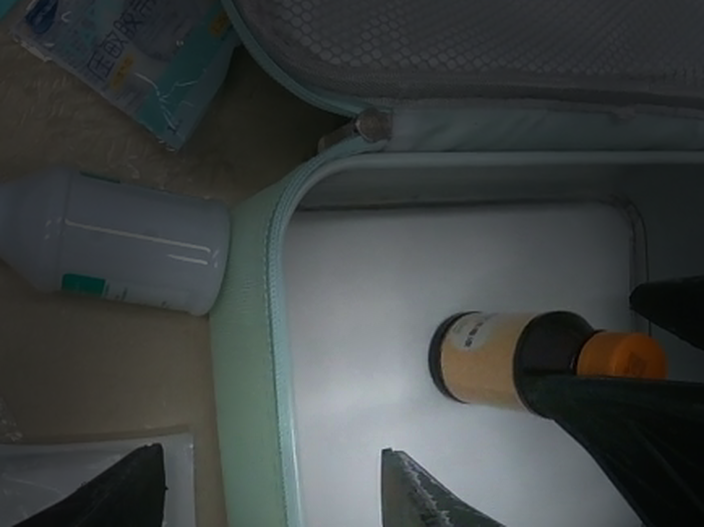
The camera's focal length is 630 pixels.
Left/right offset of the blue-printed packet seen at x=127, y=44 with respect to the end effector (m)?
0.059 meters to the left

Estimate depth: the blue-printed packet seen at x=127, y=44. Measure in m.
0.241 meters

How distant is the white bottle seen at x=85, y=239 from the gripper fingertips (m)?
0.112 meters

